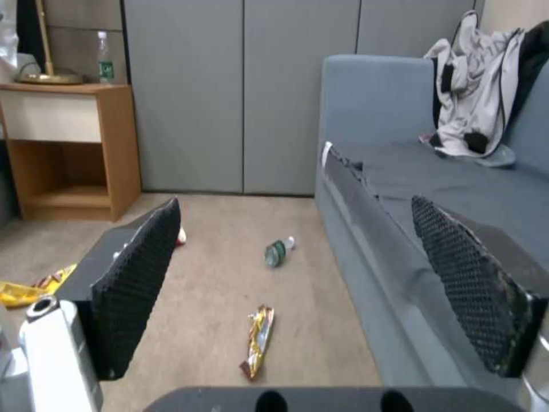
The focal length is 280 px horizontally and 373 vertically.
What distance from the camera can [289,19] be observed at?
1.327m

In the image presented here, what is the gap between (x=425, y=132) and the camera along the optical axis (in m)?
1.277

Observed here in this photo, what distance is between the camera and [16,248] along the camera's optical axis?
3.309ft

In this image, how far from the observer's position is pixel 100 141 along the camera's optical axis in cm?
112.7

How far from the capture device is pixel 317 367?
68.6 cm

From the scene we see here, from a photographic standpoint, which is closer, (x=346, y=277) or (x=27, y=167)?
(x=346, y=277)

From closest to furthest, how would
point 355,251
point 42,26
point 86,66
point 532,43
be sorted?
point 355,251 → point 532,43 → point 42,26 → point 86,66

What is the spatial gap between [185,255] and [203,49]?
780 millimetres

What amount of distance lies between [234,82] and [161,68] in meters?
0.364

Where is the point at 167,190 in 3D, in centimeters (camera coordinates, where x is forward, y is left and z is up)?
(151.4, 59.6, 6.3)

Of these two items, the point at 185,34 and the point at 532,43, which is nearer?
the point at 532,43

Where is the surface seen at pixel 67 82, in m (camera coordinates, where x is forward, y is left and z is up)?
(1.157, 0.883, 0.390)

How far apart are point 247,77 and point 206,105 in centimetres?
23.6

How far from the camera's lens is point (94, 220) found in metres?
1.209

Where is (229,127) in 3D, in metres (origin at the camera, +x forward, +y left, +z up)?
(1.452, 0.243, 0.306)

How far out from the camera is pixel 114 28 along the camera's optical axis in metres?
1.316

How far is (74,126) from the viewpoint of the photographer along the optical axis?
1.101m

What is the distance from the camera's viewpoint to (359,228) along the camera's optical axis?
0.757 meters

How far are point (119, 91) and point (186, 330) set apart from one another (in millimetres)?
943

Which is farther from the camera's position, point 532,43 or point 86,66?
point 86,66

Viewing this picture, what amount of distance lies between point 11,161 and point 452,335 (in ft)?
4.996

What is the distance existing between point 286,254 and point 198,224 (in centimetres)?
42.6

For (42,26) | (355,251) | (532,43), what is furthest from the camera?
(42,26)
